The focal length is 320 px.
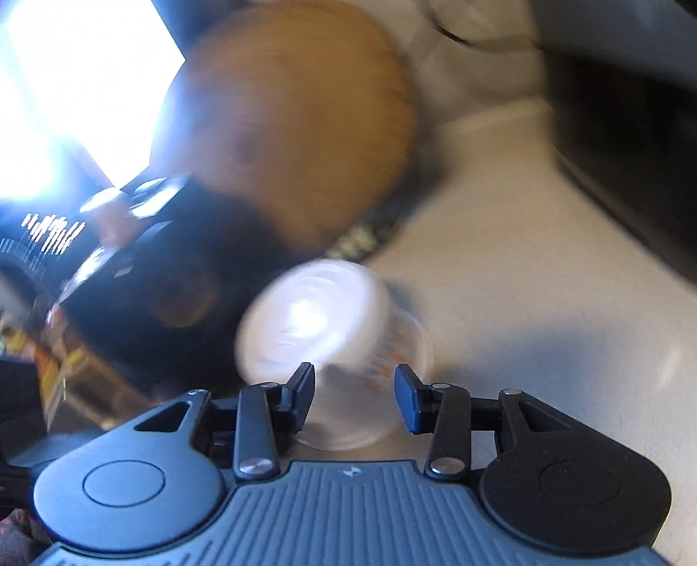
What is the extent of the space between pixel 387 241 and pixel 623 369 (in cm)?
30.9

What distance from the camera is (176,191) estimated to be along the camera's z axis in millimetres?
255

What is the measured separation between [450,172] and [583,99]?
0.300 metres

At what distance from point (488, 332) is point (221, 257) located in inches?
9.87

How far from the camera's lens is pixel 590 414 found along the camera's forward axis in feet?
0.626

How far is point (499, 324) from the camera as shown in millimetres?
289

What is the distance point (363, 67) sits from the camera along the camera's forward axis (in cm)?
27.8

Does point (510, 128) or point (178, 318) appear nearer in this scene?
point (178, 318)

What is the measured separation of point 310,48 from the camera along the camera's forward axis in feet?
0.914

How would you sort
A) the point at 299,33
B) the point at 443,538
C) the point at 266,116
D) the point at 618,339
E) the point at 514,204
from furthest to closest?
the point at 514,204, the point at 266,116, the point at 299,33, the point at 618,339, the point at 443,538

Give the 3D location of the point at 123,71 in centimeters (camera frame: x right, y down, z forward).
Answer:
(-42.9, -41.5, 38.5)

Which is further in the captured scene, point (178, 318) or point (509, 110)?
point (509, 110)

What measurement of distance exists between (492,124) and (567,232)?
208mm

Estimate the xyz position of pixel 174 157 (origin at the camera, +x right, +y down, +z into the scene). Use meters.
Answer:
(-0.258, -0.196, 0.393)

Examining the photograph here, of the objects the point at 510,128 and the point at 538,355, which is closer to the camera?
the point at 538,355

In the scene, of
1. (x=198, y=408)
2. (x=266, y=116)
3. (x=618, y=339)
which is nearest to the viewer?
(x=198, y=408)

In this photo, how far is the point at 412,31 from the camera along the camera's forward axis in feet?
1.051

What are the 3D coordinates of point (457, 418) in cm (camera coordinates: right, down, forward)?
(2.6, 3.2, 7.5)

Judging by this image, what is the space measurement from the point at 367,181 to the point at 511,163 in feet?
0.900

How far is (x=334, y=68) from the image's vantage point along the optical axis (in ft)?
0.935

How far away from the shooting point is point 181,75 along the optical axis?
0.332m

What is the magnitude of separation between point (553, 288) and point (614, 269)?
7.9 cm

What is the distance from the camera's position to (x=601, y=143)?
20.8 centimetres
